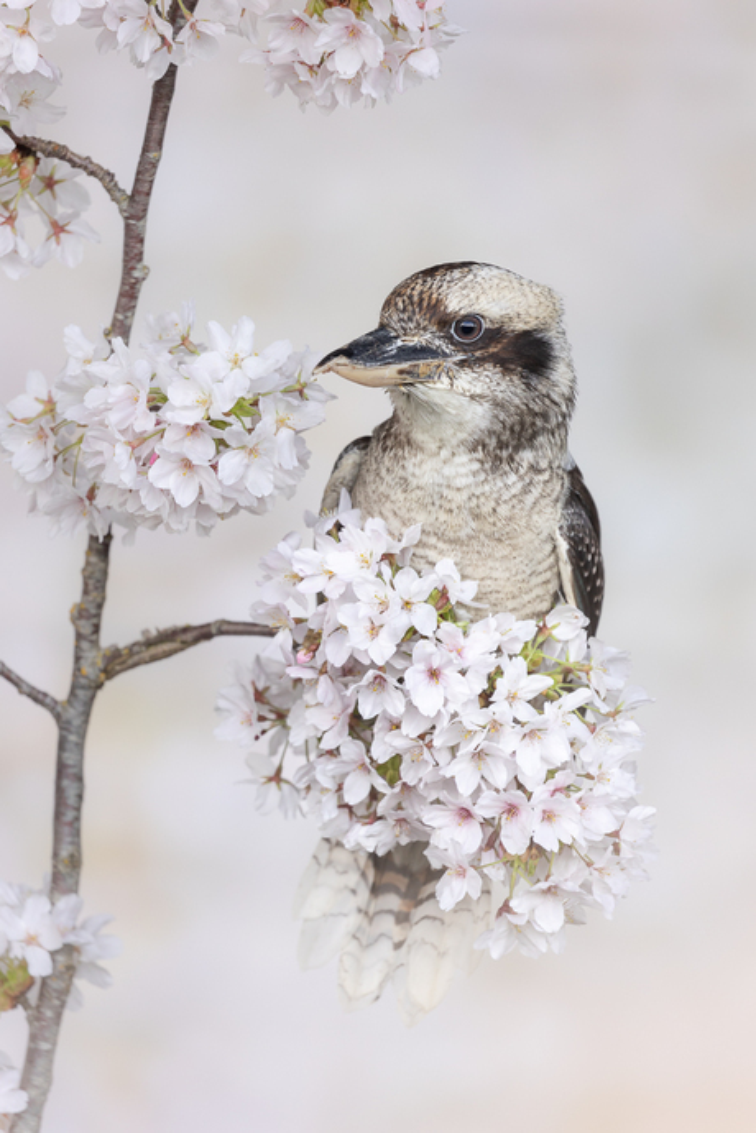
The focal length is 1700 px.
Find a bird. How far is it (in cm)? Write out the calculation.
Position in the image: (469, 518)
Opposite edges: (403, 1017), (495, 268)
Span in the image = √((495 - 403)² + (1017 - 268)²) = 755 px
True span ≈ 37.1 cm
Distance = focal length × true span / span in the image = 1700 × 37.1 / 755 = 83.5 cm
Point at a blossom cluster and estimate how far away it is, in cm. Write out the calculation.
Position in the image: (444, 729)
Opposite edges: (263, 588), (635, 877)
Span in the image = √((635 - 263)² + (877 - 588)²) = 471 px
True span ≈ 21.1 cm
Distance = focal length × true span / span in the image = 1700 × 21.1 / 471 = 76.2 cm
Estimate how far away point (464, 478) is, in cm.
82.5
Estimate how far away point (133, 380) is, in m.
0.72
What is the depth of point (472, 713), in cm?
73.5
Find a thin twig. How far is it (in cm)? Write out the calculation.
Position in the image: (92, 633)
Opposite edges: (27, 1125), (183, 0)
Span in the image = √((183 - 27)² + (1125 - 0)²) = 1136 px
True span ≈ 54.0 cm
Distance = focal length × true span / span in the image = 1700 × 54.0 / 1136 = 80.8 cm
